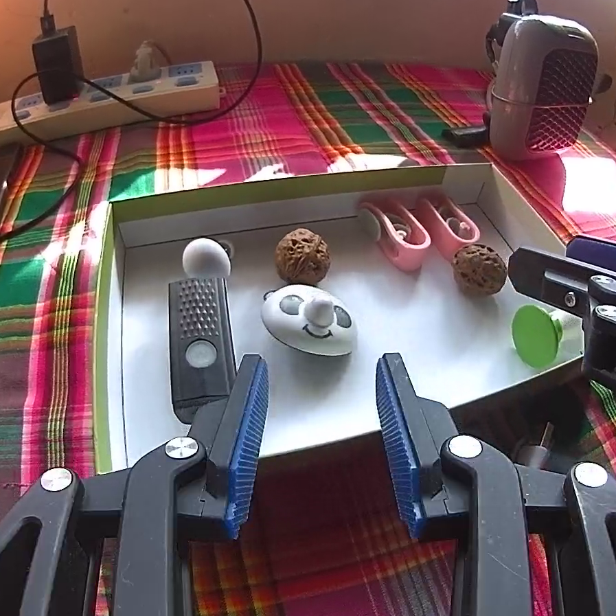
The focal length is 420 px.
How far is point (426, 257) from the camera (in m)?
0.244
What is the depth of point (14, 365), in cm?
16.9
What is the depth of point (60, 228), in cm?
24.1
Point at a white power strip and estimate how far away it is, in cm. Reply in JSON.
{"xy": [184, 88], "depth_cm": 34.4}
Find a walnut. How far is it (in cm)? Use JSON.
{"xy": [303, 261], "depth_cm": 20.5}
